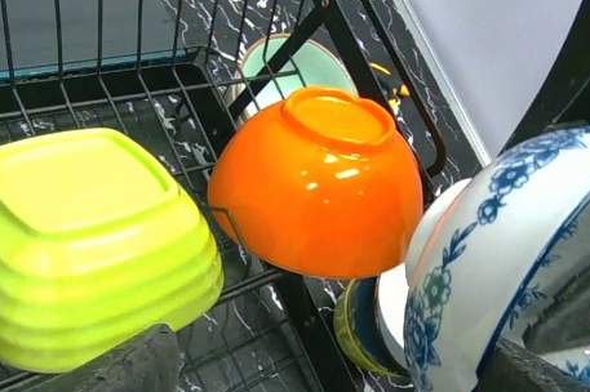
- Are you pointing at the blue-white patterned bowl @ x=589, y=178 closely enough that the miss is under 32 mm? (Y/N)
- N
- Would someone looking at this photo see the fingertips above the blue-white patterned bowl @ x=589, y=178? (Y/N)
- N.
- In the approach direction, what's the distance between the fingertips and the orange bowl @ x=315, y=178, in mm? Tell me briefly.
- 112 mm forward.
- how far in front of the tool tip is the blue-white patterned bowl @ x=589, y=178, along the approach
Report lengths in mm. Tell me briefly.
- Around 18 mm forward.
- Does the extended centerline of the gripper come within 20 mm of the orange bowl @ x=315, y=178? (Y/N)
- N
